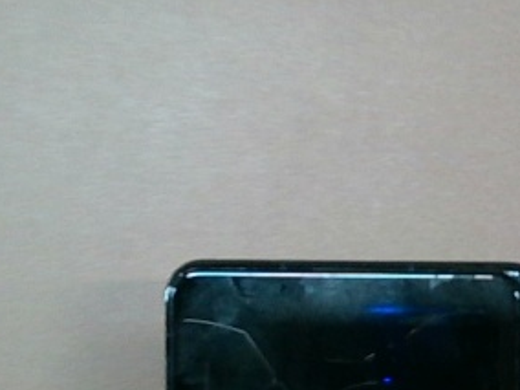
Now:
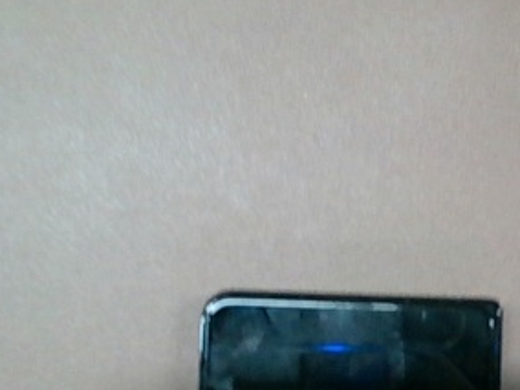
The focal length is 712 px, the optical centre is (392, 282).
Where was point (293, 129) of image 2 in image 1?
[389, 19]
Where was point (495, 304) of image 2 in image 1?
moved
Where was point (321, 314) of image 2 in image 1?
moved
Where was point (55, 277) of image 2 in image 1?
[157, 159]
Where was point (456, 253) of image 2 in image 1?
out of view
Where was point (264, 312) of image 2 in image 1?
moved
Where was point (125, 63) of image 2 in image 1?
out of view
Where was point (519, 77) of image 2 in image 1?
out of view
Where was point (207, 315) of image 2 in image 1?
moved
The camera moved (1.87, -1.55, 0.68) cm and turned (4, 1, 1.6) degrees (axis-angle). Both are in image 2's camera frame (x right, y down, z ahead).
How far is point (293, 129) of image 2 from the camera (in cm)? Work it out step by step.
Same point in image 1: (389, 19)
Lens distortion: small
Without the rotation = (389, 19) rotated by (-4, -1, -1.6) degrees = (370, 74)
Shift in x = 370 - 293 = 77 px
Pixels from centre = 370 - 392 = -22 px
Depth = (focal length * move right - pixels from centre * move ahead) / shift = (712 * 1.87 - (-22) * 0.68) / 77 = (1331.44 - (-14.96)) / 77 = 1346.4 / 77 = 17.5 cm
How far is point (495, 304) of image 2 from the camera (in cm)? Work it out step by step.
Same point in image 1: it moved, so can't triangulate
Estimated depth ≈ 15.9 cm
